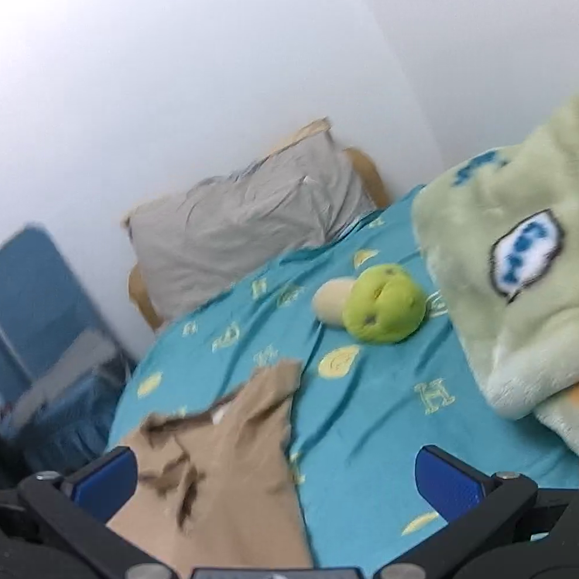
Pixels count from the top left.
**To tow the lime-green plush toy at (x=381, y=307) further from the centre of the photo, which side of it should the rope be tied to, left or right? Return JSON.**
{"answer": "right"}

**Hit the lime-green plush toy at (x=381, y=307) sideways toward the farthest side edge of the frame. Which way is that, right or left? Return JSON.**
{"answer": "left"}

